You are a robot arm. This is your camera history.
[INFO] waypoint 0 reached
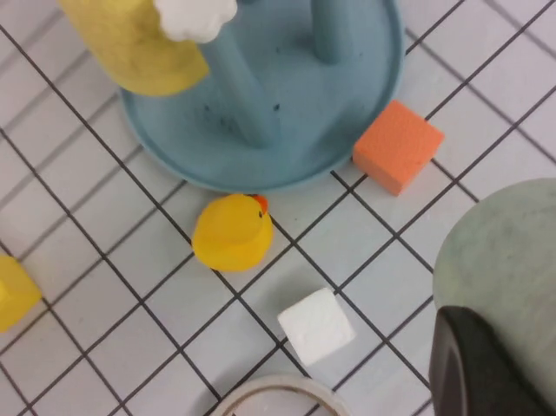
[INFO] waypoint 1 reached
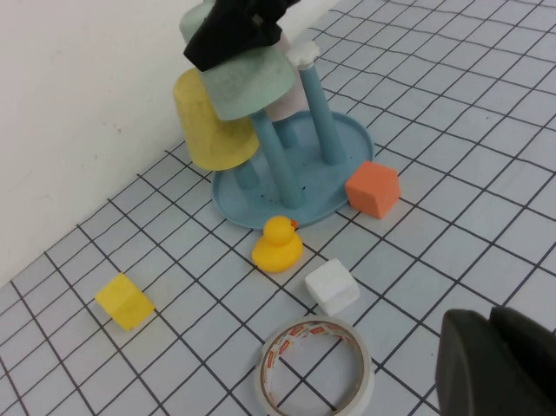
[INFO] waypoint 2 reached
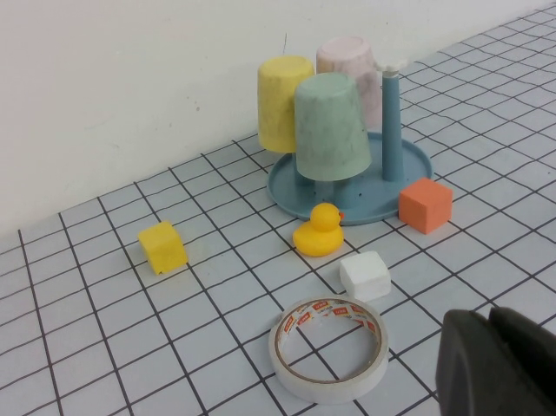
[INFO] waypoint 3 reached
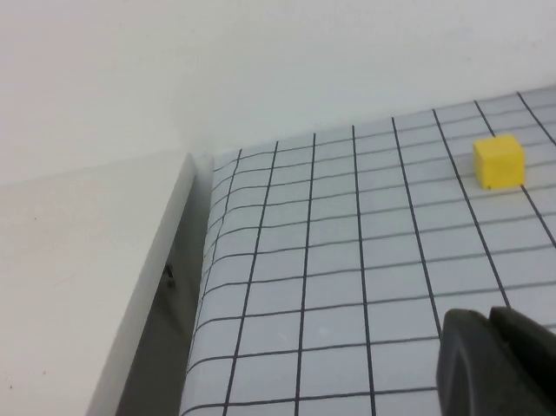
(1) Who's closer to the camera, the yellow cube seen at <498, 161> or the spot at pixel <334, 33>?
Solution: The yellow cube seen at <498, 161>
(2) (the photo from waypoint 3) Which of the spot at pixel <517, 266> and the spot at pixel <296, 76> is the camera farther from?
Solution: The spot at pixel <296, 76>
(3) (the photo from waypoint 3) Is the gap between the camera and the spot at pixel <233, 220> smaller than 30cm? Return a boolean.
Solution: False
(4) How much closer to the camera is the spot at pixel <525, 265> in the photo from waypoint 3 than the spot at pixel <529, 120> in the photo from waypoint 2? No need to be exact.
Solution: 28cm
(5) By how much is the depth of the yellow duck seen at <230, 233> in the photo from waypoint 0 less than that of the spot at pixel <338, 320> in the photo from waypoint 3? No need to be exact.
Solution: 9cm
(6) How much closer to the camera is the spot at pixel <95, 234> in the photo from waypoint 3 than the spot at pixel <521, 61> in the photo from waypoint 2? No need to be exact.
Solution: 24cm
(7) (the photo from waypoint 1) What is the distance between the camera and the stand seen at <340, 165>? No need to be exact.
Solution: Around 57cm
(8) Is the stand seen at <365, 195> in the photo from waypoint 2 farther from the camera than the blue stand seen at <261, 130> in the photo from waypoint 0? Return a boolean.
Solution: True
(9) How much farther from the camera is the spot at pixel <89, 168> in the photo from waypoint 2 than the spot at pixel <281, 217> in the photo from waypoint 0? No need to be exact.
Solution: 32cm
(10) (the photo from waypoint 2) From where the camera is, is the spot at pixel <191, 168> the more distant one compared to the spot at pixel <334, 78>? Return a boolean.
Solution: True
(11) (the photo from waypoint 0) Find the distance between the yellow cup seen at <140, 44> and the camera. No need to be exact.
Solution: Around 25cm
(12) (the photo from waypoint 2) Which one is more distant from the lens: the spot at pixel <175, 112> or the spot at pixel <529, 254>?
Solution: The spot at pixel <175, 112>
